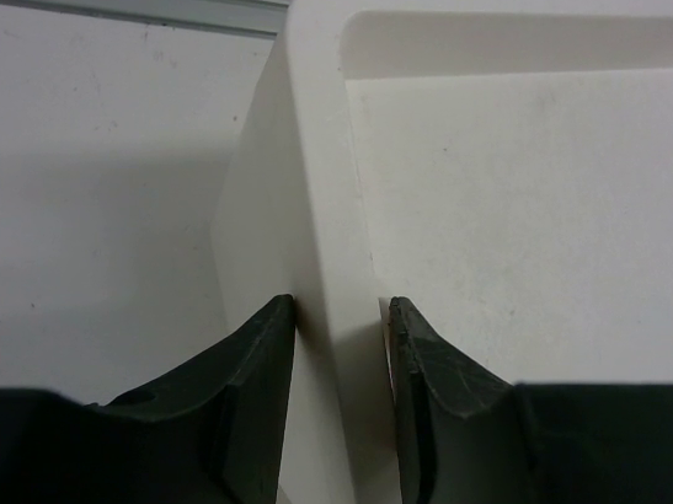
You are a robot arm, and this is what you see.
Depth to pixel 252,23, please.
40.3 centimeters
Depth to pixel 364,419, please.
11.8 centimeters
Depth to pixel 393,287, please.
15.7 centimeters
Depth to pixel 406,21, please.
13.8 centimeters
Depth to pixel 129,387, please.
34.1 centimeters
